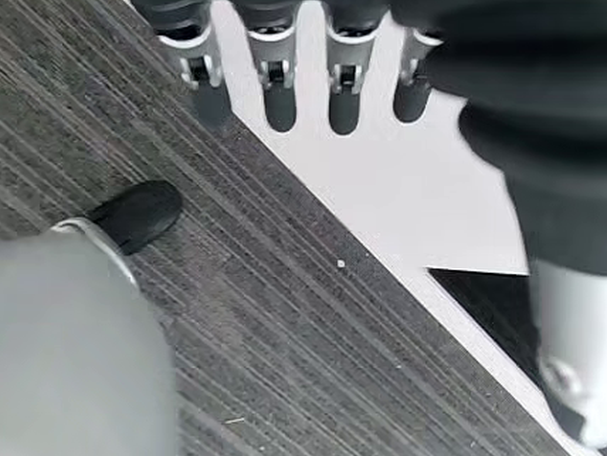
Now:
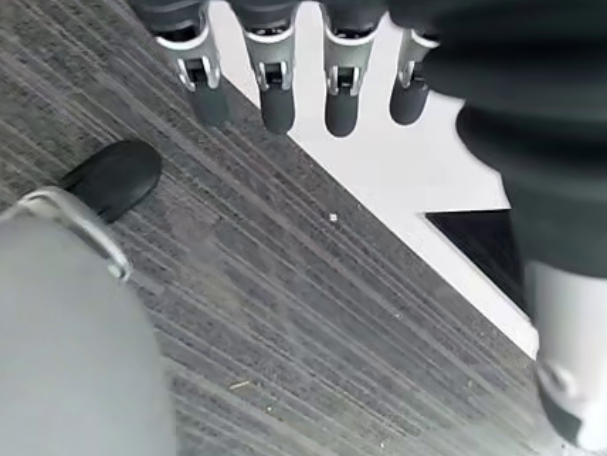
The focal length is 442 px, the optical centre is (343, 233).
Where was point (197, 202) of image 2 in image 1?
[212, 240]
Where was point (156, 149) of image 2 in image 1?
[179, 190]
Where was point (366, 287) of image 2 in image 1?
[369, 335]
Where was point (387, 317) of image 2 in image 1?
[389, 367]
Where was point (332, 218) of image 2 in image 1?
[340, 264]
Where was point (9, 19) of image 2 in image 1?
[61, 70]
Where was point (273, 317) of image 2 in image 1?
[273, 356]
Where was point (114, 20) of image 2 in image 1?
[153, 75]
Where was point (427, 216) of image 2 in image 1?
[435, 272]
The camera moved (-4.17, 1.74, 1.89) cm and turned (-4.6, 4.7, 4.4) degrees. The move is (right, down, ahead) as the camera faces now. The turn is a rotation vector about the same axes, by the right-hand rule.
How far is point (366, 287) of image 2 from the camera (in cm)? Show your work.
Same point in image 1: (369, 335)
Lens distortion: small
With the camera's turn undone = (369, 335) rotated by (4.6, -4.7, -4.4) degrees = (339, 297)
Shift in x = 339 − 366 = -27 px
Pixels from centre = 339 − 343 = -4 px
Depth = (focal length × move right − pixels from centre × move ahead) / shift = (442 × (-4.17) − (-4) × 1.89) / (-27) = (-1843.14 − (-7.56)) / (-27) = -1835.58 / (-27) = 68.0 cm
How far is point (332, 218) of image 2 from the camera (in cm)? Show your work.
Same point in image 1: (340, 264)
Lens distortion: small
With the camera's turn undone = (340, 264) rotated by (4.6, -4.7, -4.4) degrees = (305, 230)
Shift in x = 305 − 332 = -27 px
Pixels from centre = 305 − 343 = -38 px
Depth = (focal length × move right − pixels from centre × move ahead) / shift = (442 × (-4.17) − (-38) × 1.89) / (-27) = (-1843.14 − (-71.82)) / (-27) = -1771.32 / (-27) = 65.6 cm
